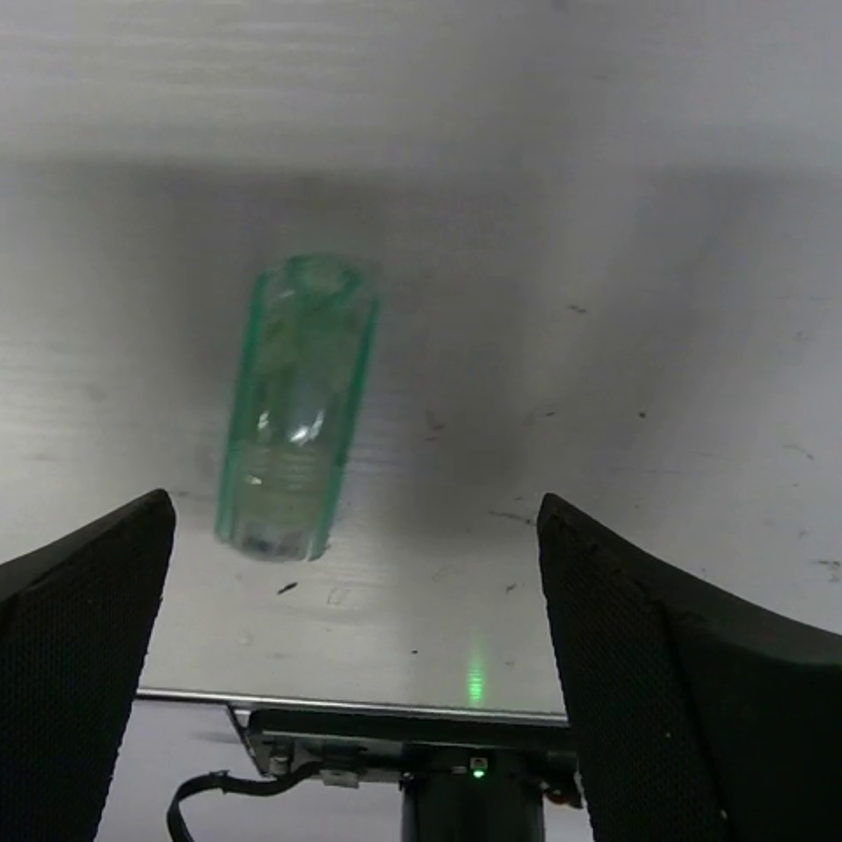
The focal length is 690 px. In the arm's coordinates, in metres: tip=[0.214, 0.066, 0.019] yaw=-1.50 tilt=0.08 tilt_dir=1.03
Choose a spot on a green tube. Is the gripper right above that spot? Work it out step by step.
Green tube: at (295, 413)
Going straight down, the gripper lands at: (358, 466)
Offset right in the picture: about -0.010 m
Offset up in the picture: about 0.030 m
Picture right, in the arm's axes = (cos(yaw), sin(yaw)) = (cos(-1.50), sin(-1.50)) = (0.071, -0.997)
Picture up, in the arm's axes = (-sin(yaw), cos(yaw)) = (0.997, 0.071)
Move = offset right * picture right + offset up * picture up = -0.010 * (0.071, -0.997) + 0.030 * (0.997, 0.071) = (0.029, 0.012) m
New position = tip + move = (0.214, 0.066) + (0.029, 0.012) = (0.243, 0.078) m
Distance to move = sqrt(0.029^2 + 0.012^2) = 0.031 m
Lined up (within 0.02 m)? 0.031 >= 0.02, so no
